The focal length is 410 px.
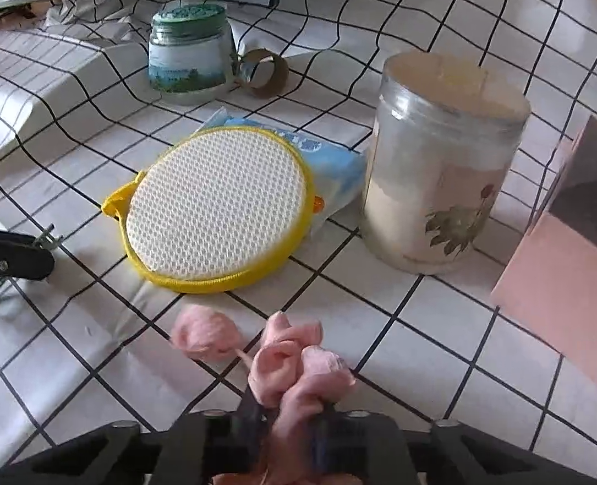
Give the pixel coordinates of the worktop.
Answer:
(470, 25)

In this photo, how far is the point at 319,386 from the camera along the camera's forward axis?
110mm

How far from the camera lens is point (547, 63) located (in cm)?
28.0

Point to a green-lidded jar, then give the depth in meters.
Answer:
(190, 53), 0.313 meters

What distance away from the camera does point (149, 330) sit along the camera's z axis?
0.188 m

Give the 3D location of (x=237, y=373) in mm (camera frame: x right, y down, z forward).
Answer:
(-27, 58, 175)

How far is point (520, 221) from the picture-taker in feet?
0.868

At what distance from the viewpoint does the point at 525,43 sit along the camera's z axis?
0.281 metres

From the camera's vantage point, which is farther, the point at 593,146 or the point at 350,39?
the point at 350,39

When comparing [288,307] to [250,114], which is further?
[250,114]

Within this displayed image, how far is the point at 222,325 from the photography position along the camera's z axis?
0.174 m

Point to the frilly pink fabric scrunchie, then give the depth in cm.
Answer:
(286, 366), 12.0 cm

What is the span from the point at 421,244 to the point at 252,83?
0.213m

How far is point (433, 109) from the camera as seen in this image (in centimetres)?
16.2

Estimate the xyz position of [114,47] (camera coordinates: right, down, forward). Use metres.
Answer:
(-0.178, -0.200, 0.346)

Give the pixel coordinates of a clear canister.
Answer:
(443, 162)

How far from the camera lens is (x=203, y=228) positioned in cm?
20.7

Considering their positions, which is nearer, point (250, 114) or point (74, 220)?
point (74, 220)

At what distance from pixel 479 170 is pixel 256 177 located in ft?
0.378

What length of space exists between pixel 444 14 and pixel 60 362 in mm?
384

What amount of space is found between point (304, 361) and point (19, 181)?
277 millimetres
